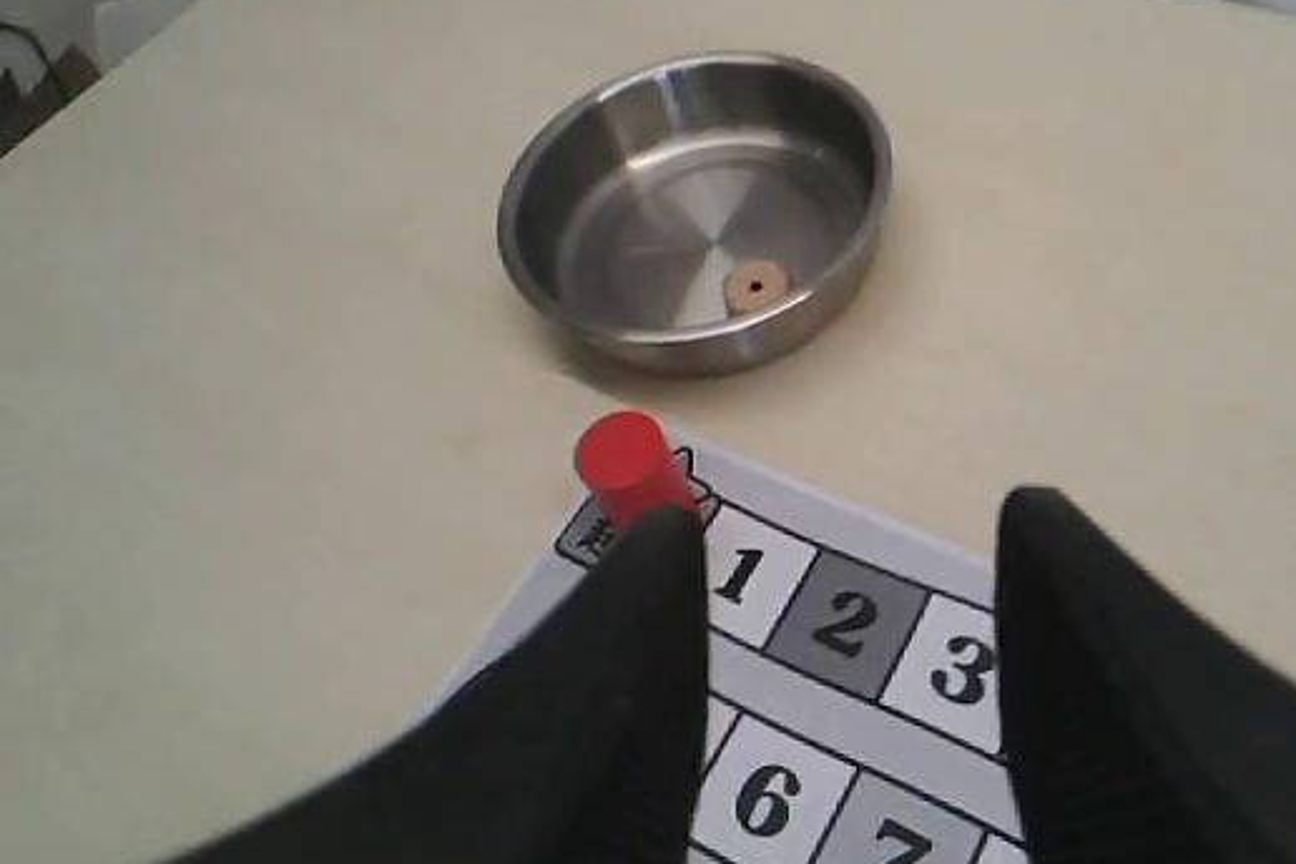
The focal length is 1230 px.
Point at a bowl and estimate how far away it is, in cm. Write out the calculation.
Position in the image: (689, 222)
Edge pixels: (498, 213), (882, 213)
Apparent span = 882 - 498 = 384 px
Physical span: about 17.0 cm
Distance = focal length * physical span / apparent span = 1230 * 17.0 / 384 = 54.5 cm
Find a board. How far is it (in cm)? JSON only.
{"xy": [857, 812], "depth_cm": 41.1}
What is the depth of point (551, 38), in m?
0.710
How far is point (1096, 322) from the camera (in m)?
0.522
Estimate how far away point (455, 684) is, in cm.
46.4
